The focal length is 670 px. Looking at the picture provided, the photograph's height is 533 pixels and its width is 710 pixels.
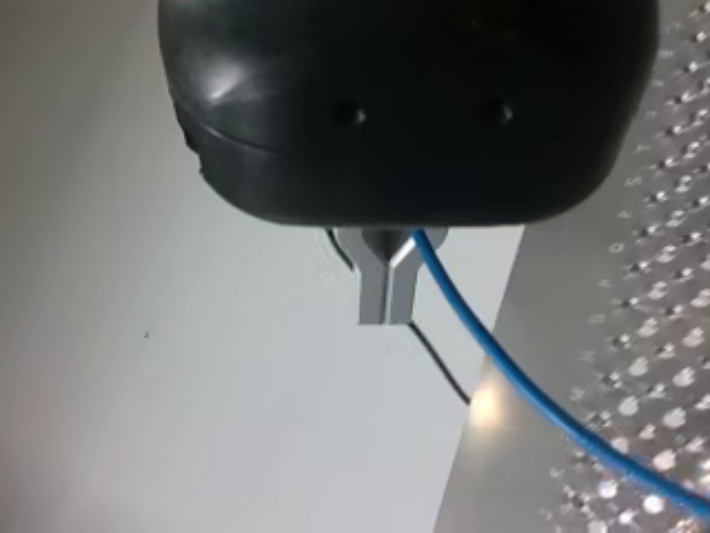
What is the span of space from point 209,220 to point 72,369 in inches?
17.03

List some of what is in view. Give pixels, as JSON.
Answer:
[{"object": "blue cable", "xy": [506, 371]}]

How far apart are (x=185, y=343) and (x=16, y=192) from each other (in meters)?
0.76

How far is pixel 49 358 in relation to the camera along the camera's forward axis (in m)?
1.46

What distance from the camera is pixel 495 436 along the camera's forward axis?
342 mm

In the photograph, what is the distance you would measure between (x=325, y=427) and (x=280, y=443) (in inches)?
3.45

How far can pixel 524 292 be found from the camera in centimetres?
36.6

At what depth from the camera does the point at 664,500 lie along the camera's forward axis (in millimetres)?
303

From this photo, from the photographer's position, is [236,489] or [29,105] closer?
[236,489]

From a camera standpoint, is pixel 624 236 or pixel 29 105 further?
pixel 29 105

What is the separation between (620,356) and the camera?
1.097 ft

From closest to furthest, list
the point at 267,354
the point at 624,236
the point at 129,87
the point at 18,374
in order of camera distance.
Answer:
the point at 624,236 → the point at 267,354 → the point at 18,374 → the point at 129,87

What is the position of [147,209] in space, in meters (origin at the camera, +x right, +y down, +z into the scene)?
(-0.467, -0.127, 1.508)

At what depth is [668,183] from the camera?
358mm

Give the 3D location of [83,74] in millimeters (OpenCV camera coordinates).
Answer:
(-725, -511, 1797)

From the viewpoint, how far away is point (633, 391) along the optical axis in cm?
32.6

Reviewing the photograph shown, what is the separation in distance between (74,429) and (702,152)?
1.30m

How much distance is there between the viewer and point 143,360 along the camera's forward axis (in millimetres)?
1345
